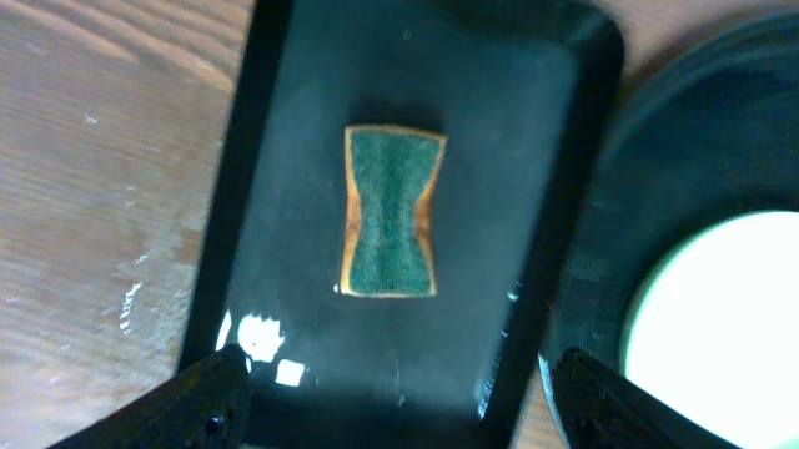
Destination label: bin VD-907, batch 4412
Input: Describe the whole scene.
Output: A dark rectangular tray sits on a wooden surface with a green and orange-yellow sponge inside it. To the right is a dark, rounded item with a bright white round object on it, partly out of view. Dark gripper fingers show at the bottom edge of the photo.
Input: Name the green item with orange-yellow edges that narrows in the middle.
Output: A sponge
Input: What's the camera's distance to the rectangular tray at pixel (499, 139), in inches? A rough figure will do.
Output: 10 inches
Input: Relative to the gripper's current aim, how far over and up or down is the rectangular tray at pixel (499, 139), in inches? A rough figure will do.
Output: Right 2 inches, up 0 inches
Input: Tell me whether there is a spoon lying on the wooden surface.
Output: No, there is no spoon on the wooden surface.
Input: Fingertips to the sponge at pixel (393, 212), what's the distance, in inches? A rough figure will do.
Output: 5 inches
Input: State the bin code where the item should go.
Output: VD-907
